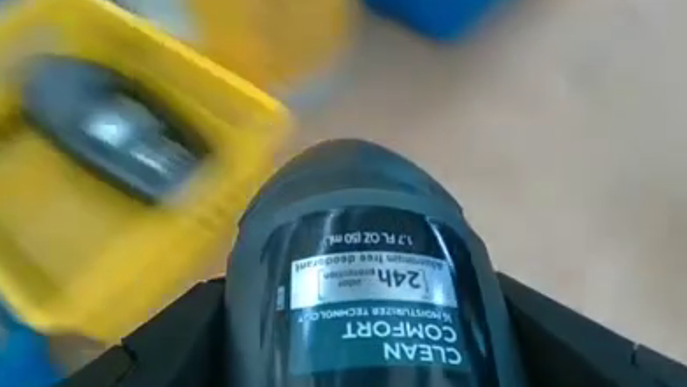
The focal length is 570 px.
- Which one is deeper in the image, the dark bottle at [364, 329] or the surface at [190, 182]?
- The surface at [190, 182]
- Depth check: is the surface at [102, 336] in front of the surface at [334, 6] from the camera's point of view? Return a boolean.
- True
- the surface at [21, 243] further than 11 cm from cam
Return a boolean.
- True
